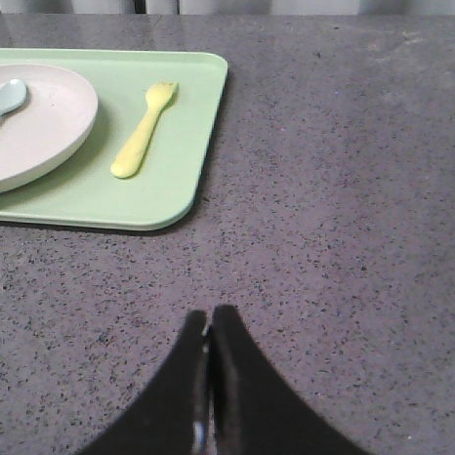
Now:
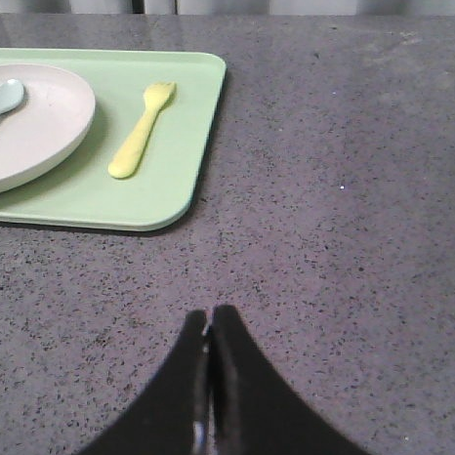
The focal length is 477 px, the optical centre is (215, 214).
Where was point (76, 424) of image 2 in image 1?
[79, 422]
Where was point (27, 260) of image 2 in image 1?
[30, 259]
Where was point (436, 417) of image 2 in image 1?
[439, 416]
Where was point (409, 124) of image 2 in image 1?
[411, 124]
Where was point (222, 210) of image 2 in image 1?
[224, 209]
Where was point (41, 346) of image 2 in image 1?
[44, 345]
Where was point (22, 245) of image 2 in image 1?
[25, 245]
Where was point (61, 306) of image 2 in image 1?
[64, 305]
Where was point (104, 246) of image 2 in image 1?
[107, 245]
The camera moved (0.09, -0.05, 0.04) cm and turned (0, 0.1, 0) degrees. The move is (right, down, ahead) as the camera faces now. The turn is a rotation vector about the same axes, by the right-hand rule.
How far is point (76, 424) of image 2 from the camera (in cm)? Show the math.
Match in image 1: (79, 422)
Lens distortion: small
Corrected for the turn = (79, 422) rotated by (0, -0.1, 0) degrees = (78, 422)
Parallax in x = 78 − 76 = 2 px, too small to triangulate
Depth ≈ 24.4 cm
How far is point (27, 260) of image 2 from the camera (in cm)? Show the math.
Match in image 1: (30, 259)
Lens distortion: small
Corrected for the turn = (30, 259) rotated by (0, -0.1, 0) degrees = (29, 259)
Parallax in x = 29 − 27 = 2 px, too small to triangulate
Depth ≈ 33.0 cm
